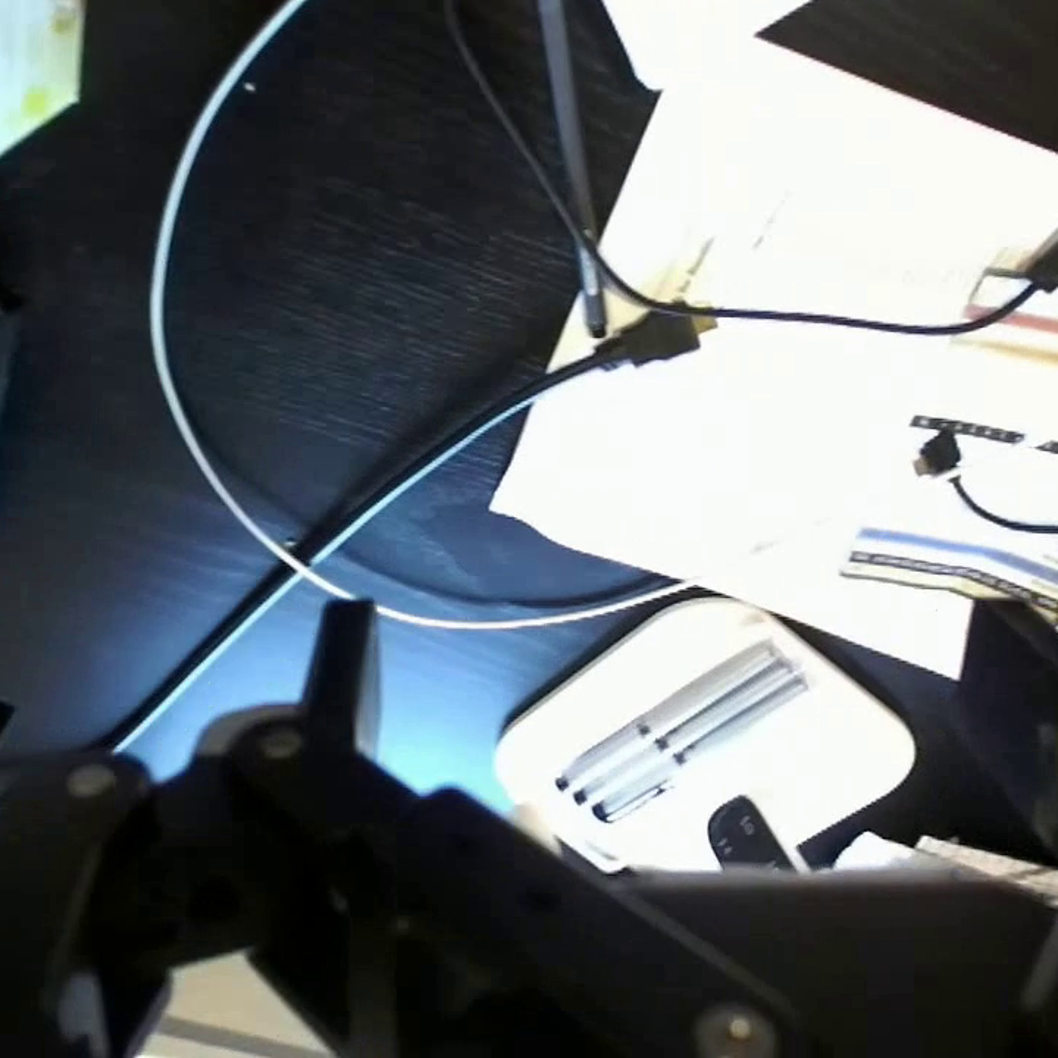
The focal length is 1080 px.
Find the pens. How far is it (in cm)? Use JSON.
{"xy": [703, 719], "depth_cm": 52.8}
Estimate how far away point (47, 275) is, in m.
0.432
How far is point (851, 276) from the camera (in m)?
0.414
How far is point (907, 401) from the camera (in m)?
0.443
